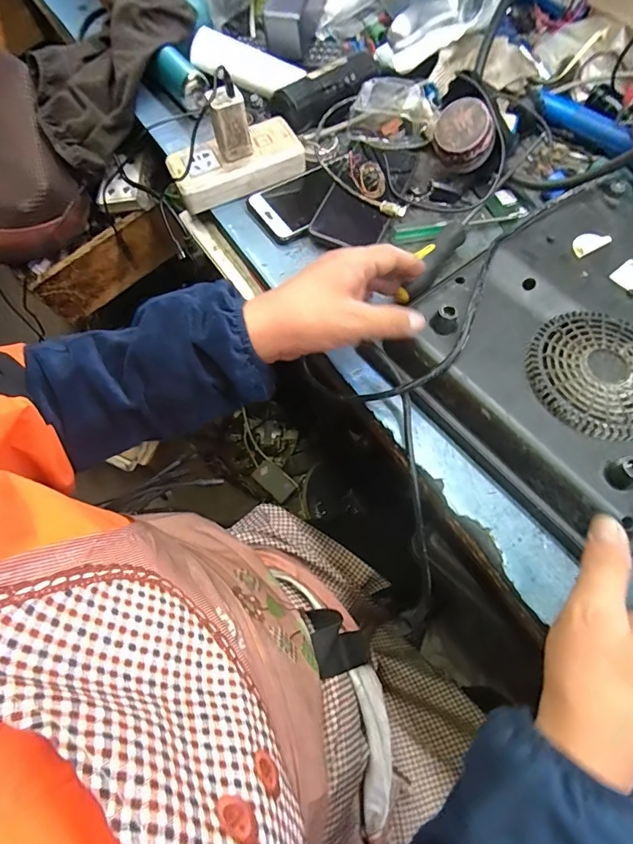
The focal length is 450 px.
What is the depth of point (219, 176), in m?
0.498
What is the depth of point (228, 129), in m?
0.466
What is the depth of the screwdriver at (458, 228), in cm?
47.9
